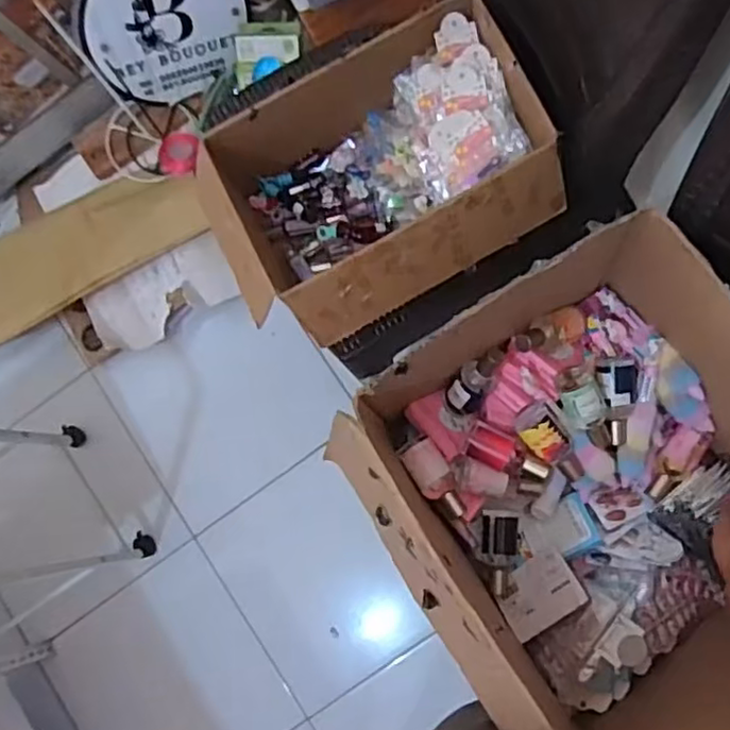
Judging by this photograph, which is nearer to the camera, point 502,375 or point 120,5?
point 502,375

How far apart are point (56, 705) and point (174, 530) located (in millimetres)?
395

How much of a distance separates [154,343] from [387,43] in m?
0.82

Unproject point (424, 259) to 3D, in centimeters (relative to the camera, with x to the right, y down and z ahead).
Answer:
(6.7, -11.2, 76.0)

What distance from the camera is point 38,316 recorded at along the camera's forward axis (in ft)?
4.81

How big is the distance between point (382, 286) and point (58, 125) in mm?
974

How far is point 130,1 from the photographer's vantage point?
1228 millimetres

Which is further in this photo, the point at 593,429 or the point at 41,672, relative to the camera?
the point at 41,672

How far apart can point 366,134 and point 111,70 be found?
2.091 feet

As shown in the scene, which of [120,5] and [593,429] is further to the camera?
[120,5]

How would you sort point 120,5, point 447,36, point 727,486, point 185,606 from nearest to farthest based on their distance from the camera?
1. point 727,486
2. point 447,36
3. point 120,5
4. point 185,606

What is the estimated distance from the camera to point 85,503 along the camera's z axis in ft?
4.61

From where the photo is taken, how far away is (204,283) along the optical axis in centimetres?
135.5

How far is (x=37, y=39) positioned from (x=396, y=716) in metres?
1.75

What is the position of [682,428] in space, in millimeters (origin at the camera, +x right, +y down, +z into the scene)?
(351, 70, 734)

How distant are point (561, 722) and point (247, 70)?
3.842 feet

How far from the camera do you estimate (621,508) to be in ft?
2.46

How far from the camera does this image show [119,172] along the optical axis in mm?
1417

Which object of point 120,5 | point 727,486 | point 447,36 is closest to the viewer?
point 727,486

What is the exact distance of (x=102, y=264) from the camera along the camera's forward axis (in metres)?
1.42

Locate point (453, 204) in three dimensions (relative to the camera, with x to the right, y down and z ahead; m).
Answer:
(0.093, -0.164, 0.726)

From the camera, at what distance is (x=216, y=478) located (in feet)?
4.63

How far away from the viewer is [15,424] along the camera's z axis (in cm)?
143.8
